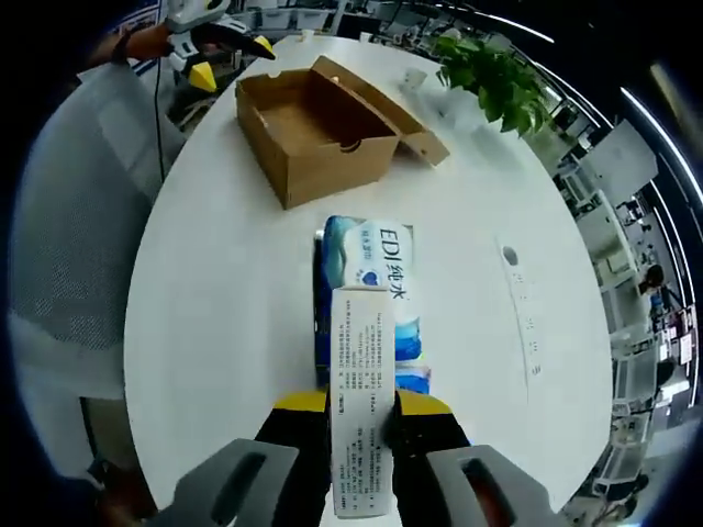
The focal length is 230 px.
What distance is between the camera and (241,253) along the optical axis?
23.9 centimetres

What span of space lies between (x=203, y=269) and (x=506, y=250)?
471 millimetres

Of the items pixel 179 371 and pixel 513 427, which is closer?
pixel 179 371

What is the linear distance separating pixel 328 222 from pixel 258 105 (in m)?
0.347

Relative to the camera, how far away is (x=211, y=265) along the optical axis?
0.224 meters

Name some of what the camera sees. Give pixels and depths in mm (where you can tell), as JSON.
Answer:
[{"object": "shoe box", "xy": [314, 133], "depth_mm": 340}, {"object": "wipes pack", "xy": [368, 280]}, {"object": "plant", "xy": [494, 71]}]

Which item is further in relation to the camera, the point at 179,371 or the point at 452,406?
the point at 452,406

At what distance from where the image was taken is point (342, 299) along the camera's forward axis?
0.327 ft

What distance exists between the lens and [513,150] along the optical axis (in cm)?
61.5

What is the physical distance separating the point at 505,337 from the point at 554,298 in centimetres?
21.3

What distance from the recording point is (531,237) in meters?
0.417

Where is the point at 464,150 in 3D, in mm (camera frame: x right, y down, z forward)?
(247, -323, 465)

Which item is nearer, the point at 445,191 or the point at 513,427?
the point at 513,427

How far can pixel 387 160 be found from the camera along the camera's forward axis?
28.9 centimetres

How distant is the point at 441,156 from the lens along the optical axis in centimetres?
34.9

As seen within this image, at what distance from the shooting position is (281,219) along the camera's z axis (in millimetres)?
268

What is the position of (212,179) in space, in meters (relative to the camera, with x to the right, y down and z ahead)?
(-0.219, -0.151, 0.262)

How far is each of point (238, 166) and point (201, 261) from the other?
0.162 meters
